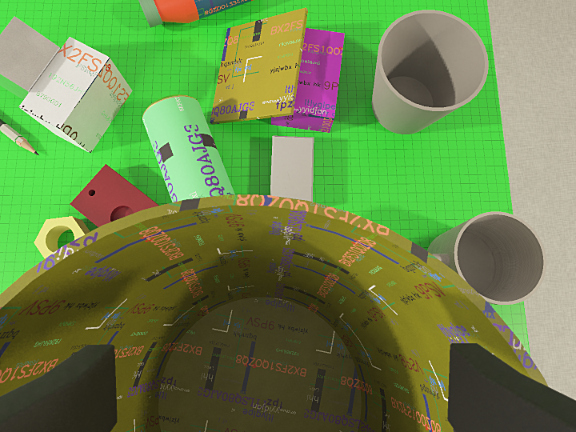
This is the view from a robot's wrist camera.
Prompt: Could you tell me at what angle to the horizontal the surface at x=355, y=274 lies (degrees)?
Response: 83

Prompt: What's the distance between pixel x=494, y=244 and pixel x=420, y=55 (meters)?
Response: 0.19

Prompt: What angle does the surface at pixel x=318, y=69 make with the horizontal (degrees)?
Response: 0

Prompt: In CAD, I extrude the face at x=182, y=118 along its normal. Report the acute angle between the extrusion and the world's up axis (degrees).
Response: 20

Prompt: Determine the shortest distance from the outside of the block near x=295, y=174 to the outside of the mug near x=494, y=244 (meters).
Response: 0.09

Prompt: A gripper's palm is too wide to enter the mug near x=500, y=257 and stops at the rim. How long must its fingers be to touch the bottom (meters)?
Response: 0.07

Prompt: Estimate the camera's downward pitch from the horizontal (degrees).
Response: 79

